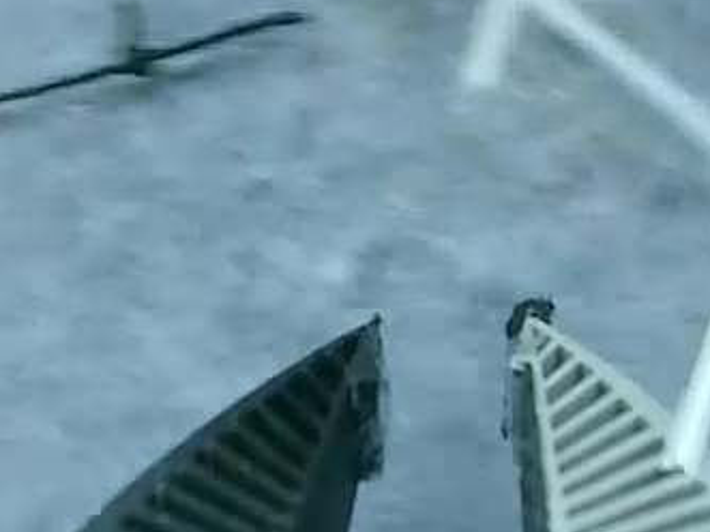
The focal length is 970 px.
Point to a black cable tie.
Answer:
(67, 76)

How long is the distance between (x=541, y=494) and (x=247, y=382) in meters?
0.07

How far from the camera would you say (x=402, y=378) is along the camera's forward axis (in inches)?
5.80

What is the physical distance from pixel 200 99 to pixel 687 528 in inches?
4.22

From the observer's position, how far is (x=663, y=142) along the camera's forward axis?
13.0 centimetres

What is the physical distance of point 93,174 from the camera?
0.17 m

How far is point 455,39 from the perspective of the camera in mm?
143

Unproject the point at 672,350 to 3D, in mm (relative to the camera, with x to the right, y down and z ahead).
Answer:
(43, 11, 129)

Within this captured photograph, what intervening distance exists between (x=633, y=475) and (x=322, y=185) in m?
0.07

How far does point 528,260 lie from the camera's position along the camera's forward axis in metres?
0.14

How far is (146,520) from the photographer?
97mm

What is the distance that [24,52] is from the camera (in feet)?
0.60

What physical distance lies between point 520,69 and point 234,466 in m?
0.07

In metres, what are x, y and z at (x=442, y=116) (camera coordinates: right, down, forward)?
(0.013, -0.022, 0.144)

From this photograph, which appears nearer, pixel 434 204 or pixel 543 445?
pixel 543 445

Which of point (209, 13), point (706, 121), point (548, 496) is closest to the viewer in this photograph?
point (548, 496)

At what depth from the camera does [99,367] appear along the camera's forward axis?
0.17 m

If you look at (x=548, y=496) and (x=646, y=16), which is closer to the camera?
(x=548, y=496)
